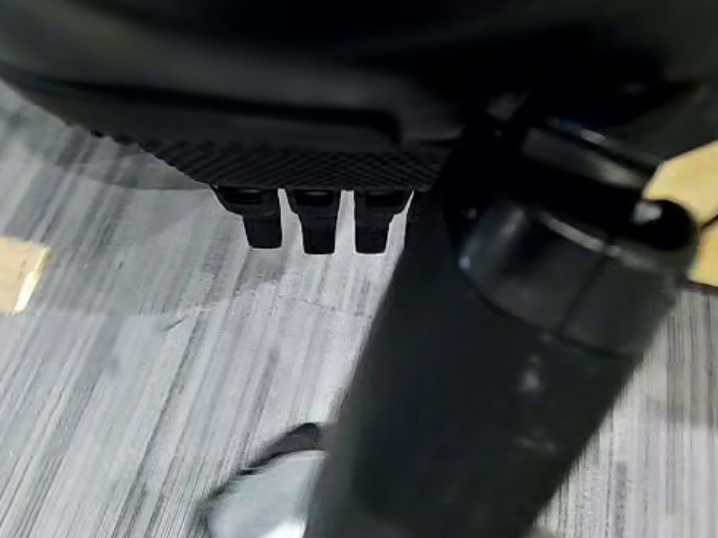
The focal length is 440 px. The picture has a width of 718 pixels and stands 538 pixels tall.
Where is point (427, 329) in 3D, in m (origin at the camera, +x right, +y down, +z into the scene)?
(0.010, 0.008, 0.060)

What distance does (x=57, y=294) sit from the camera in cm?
65.2

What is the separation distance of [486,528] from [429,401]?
0.03 m

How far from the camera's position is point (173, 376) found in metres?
0.61

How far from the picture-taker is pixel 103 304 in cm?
64.8

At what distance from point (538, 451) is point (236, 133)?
0.06 m

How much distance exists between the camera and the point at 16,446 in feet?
1.84

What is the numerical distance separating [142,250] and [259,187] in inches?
26.48

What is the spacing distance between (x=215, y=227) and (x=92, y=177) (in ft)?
0.76

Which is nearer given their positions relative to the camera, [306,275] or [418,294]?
[418,294]

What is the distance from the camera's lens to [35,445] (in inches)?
22.15

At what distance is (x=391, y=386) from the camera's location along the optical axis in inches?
2.66

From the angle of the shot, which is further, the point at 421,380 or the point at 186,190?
the point at 186,190

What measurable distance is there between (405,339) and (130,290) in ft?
2.27

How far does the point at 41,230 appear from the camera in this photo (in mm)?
696

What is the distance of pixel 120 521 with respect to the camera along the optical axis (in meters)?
0.53

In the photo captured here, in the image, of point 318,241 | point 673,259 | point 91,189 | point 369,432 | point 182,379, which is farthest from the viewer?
point 91,189

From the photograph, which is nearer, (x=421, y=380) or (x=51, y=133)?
(x=421, y=380)

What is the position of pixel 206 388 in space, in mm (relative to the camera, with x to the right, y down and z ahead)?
(-213, 168, 602)

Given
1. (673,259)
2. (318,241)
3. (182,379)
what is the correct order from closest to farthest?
1. (673,259)
2. (318,241)
3. (182,379)

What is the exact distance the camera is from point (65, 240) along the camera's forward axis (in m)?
0.69

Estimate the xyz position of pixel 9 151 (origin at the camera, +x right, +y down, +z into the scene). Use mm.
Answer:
(-596, -199, 760)

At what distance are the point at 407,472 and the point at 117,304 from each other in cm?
68.6
